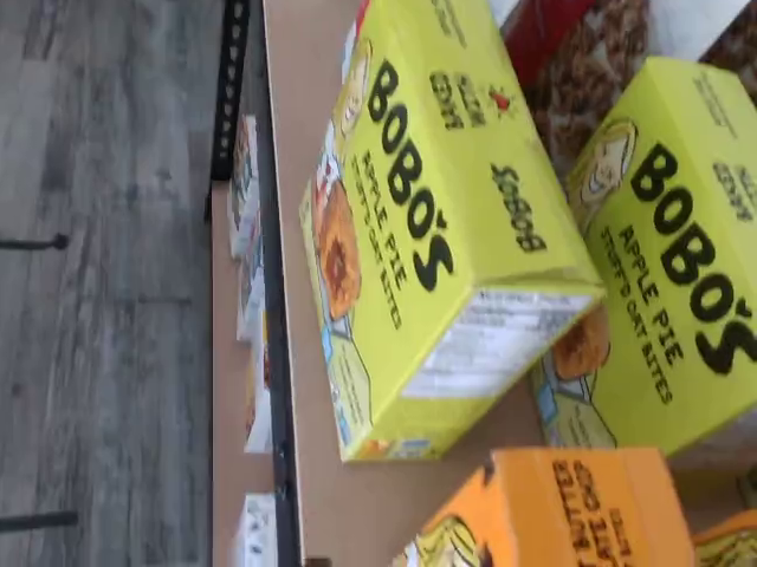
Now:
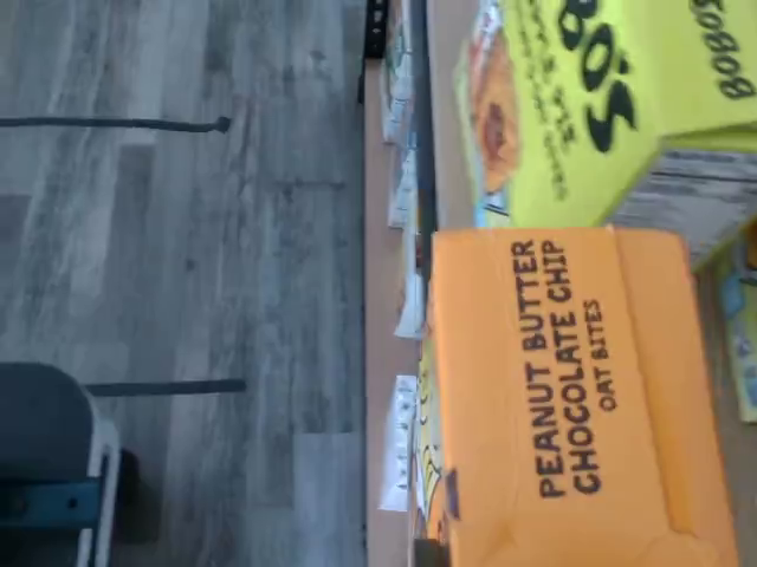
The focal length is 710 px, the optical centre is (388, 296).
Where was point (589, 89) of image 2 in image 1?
[415, 237]
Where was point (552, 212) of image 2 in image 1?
[390, 338]
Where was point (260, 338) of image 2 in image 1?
[96, 465]
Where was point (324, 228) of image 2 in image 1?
[169, 345]
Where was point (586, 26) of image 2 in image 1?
[411, 188]
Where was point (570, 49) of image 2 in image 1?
[399, 204]
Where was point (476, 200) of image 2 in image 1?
[322, 324]
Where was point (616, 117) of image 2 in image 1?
[438, 263]
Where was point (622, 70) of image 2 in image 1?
[441, 225]
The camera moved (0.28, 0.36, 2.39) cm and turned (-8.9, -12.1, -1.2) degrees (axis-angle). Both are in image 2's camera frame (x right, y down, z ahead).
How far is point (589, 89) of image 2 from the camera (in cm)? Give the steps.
Same point in image 1: (415, 237)
Lens distortion: small
Without the rotation = (415, 237) rotated by (8.9, 12.1, 1.2) degrees = (574, 122)
Disparity in y = 122 - 89 = 33 px
Pixels from centre = 122 - 296 = -174 px
Depth = (focal length · move down - pixels from centre · move ahead) / disparity = (710 · 0.36 - (-174) · 2.39) / 33 = (255.6 - (-415.86)) / 33 = 671.46 / 33 = 20.3 cm
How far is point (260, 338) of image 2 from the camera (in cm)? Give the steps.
Same point in image 1: (96, 465)
Lens distortion: small
Without the rotation = (96, 465) rotated by (8.9, 12.1, 1.2) degrees = (262, 341)
Disparity in y = 341 - 338 = 3 px, too small to triangulate
Depth ≈ 107.0 cm
